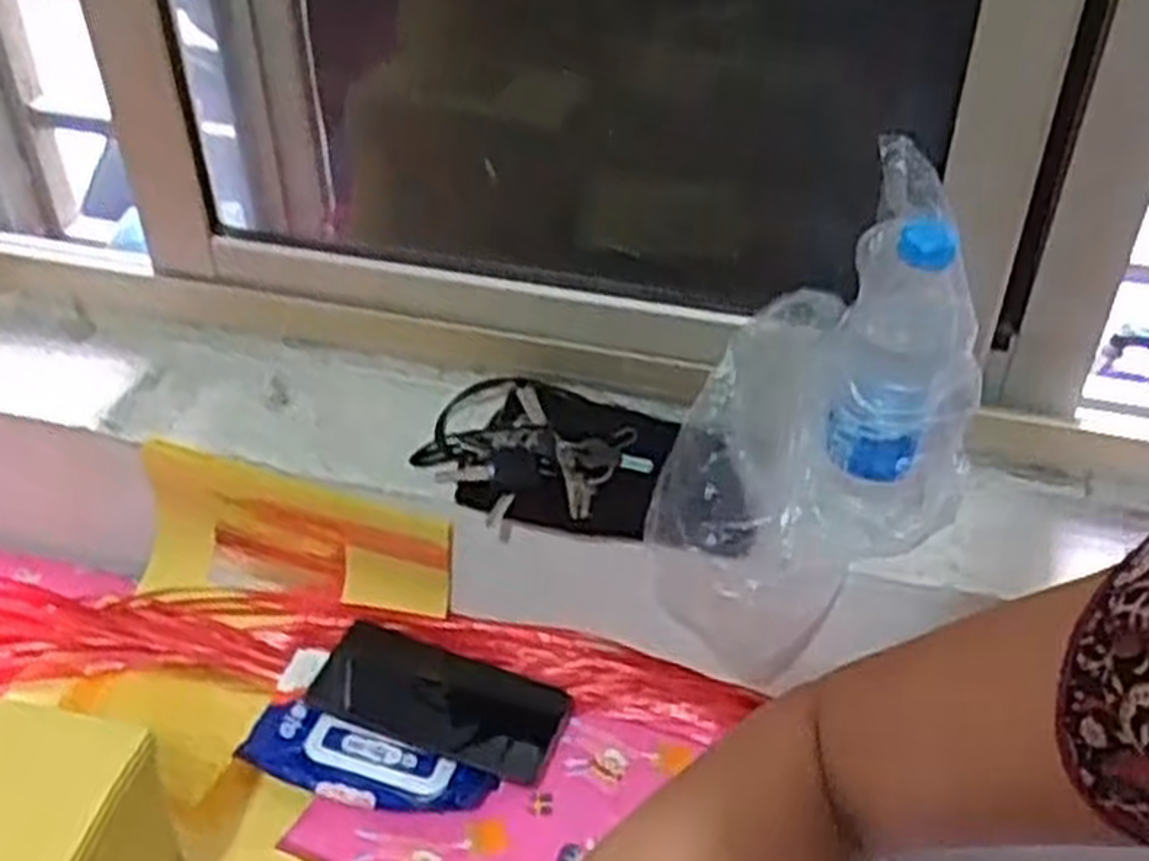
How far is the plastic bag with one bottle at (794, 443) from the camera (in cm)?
68.4
